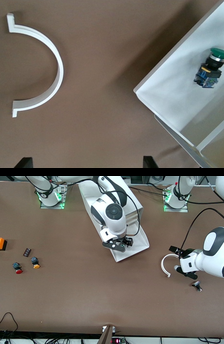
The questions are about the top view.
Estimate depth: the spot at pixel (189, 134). Approximately 0.469 m.
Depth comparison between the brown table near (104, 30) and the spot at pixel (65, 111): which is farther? The farther one is the spot at pixel (65, 111).
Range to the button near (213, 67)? Maybe 0.393 m.
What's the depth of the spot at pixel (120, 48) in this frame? About 0.404 m from the camera.
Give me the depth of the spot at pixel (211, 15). Estimated at 0.348 m.
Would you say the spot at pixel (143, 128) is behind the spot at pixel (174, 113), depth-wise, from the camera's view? yes
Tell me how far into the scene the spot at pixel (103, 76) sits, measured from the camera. The spot at pixel (103, 76) sits about 0.420 m away.
